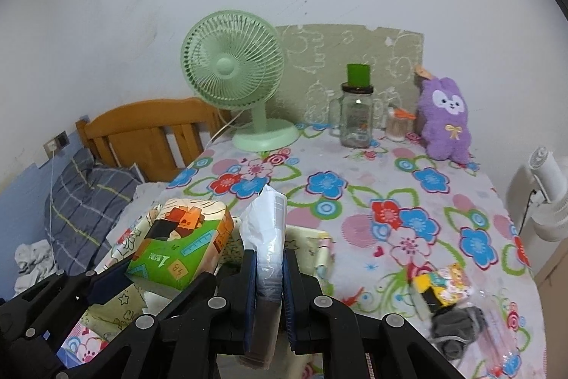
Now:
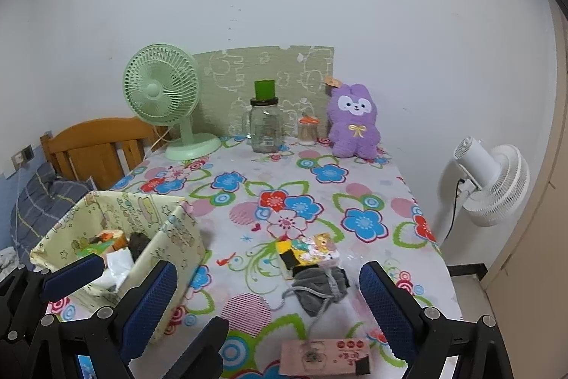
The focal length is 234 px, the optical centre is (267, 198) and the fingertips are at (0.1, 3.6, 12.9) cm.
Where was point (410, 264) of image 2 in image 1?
[516, 294]
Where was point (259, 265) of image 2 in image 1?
[393, 303]
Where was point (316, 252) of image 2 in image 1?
[453, 288]
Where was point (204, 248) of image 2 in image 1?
[326, 284]
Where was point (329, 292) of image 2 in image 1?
[470, 337]
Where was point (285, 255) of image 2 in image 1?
[426, 294]
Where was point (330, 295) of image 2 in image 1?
[471, 340]
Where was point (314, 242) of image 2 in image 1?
[450, 276]
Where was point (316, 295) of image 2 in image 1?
[461, 342]
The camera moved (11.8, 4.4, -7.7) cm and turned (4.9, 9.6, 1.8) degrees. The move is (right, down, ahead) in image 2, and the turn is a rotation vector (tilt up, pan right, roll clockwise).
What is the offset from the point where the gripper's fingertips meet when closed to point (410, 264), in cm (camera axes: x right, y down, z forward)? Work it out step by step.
Match in image 1: (516, 294)
Lens distortion: too large to triangulate
Depth: about 27.7 cm
Right of the camera: about 20.4 cm
Down from the camera: about 9.4 cm
Offset = (right, down, depth) - fingertips = (20.4, 9.4, 27.7) - (0.1, 3.6, 12.9) = (20.3, 5.8, 14.8) cm
Between the fingers? no
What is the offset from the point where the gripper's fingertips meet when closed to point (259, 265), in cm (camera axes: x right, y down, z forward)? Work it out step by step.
Match in image 1: (393, 303)
Lens distortion: too large to triangulate
Depth: about 30.3 cm
Right of the camera: about -1.0 cm
Down from the camera: about 8.9 cm
Offset = (right, down, depth) - fingertips = (-1.0, 8.9, 30.3) - (0.1, 3.6, 12.9) = (-1.1, 5.3, 17.4) cm
Between the fingers? no
